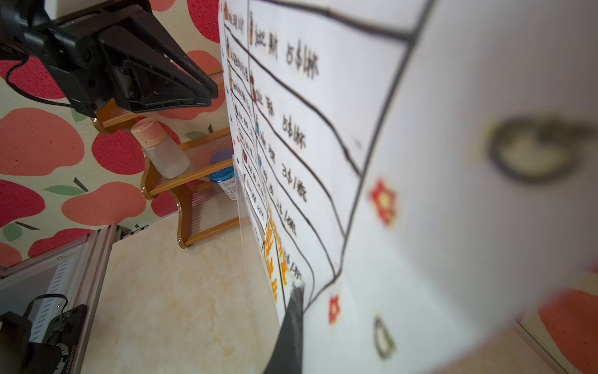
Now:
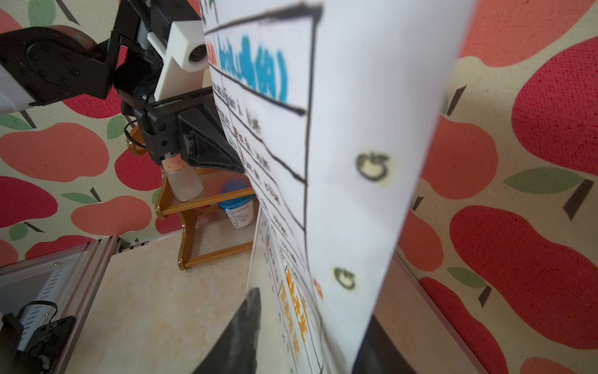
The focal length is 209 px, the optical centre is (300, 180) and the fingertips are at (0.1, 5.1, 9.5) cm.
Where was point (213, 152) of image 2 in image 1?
[162, 90]
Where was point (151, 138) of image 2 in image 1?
[74, 75]
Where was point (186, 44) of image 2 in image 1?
out of view
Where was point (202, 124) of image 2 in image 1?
[140, 48]
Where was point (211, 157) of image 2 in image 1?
[162, 97]
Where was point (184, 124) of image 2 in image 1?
[111, 51]
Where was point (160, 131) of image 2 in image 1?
[85, 62]
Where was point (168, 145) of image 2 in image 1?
[97, 86]
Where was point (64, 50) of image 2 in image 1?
out of view
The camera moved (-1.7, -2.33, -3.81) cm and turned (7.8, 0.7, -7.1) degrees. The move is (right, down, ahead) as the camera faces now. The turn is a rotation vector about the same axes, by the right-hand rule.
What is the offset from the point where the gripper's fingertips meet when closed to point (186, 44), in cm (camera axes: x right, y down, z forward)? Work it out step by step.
Match in image 1: out of view, so can't triangulate
Depth ≈ 14.1 cm
Right of the camera ≈ -7.7 cm
Down from the camera ≈ -8.6 cm
From the fingertips = (right, down, depth) - fingertips = (-7.7, -8.6, 14.1) - (0.1, 5.1, 9.5) = (-7.8, -13.7, 4.6) cm
Would the fingertips close on that exact spot? no
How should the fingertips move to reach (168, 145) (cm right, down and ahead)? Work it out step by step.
Match in image 1: (97, 86)
Lens distortion: small
With the camera's turn undone = (97, 86) rotated by (-7.8, -0.7, 7.1) degrees = (115, 95)
Parallax in x = 115 - 168 = -53 px
Pixels from centre = 115 - 300 = -185 px
Depth = (focal length × move right - pixels from centre × move ahead) / parallax = (209 × (-1.7) - (-185) × (-3.81)) / (-53) = (-355.3 - 704.85) / (-53) = -1060.15 / (-53) = 20.0 cm
Right of the camera ≈ -12.6 cm
Down from the camera ≈ -3.1 cm
From the fingertips = (right, down, depth) - fingertips = (-12.6, -3.1, 20.0) - (0.1, 5.1, 9.5) = (-12.7, -8.2, 10.5) cm
Would the fingertips close on that exact spot? no
